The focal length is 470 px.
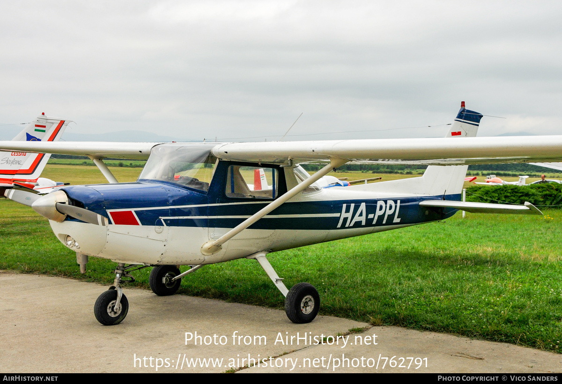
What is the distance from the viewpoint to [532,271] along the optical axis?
7.93 meters

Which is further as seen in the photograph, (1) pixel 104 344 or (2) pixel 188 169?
(2) pixel 188 169

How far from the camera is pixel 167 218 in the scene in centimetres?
532

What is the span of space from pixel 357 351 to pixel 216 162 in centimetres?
280

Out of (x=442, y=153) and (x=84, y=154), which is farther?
(x=84, y=154)

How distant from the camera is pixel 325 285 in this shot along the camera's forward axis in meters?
7.20

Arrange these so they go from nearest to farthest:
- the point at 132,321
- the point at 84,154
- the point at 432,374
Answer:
the point at 432,374 < the point at 132,321 < the point at 84,154

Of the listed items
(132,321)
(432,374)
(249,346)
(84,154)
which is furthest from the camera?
(84,154)

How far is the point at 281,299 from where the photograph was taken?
655cm

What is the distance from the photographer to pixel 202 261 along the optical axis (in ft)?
19.0

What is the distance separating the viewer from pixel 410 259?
371 inches

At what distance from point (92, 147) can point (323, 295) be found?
14.6 ft

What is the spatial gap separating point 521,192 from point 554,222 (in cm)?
516

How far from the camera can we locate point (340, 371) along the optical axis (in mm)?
4105

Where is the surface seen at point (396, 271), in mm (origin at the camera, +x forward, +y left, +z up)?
(8062, -2006, -1373)

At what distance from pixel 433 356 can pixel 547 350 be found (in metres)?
1.15

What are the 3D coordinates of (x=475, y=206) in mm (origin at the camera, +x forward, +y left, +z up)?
(8547, -3560, -262)

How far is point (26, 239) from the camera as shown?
12211 millimetres

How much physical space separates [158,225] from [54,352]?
1.63 meters

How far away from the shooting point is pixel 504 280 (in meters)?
7.29

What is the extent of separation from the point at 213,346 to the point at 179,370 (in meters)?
0.69

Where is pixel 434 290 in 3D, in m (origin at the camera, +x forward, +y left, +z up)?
(6.70, -2.21, -1.41)

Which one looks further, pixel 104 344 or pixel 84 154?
pixel 84 154
